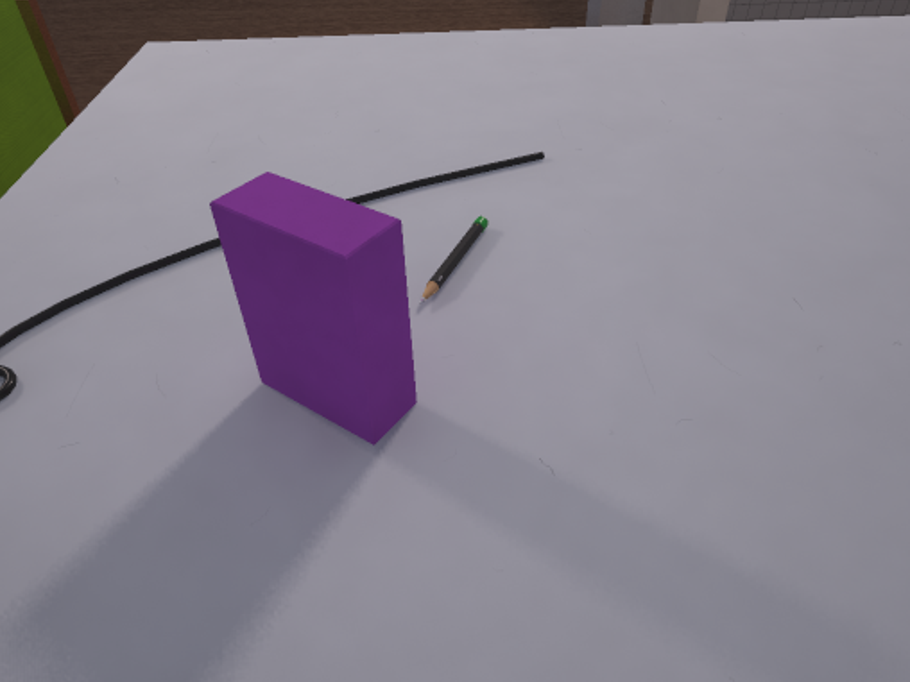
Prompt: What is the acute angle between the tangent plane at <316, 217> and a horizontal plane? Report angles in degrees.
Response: 0

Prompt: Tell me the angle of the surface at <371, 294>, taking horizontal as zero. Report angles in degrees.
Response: 90

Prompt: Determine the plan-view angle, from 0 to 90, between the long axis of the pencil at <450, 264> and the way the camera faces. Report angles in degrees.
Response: 25

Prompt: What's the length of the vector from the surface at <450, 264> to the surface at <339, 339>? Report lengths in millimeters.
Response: 133

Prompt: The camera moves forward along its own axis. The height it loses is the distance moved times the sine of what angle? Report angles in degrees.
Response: 41

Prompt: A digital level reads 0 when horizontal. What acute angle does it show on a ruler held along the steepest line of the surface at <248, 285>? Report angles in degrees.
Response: 90

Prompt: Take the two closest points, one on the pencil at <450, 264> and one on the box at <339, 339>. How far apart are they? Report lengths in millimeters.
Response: 56

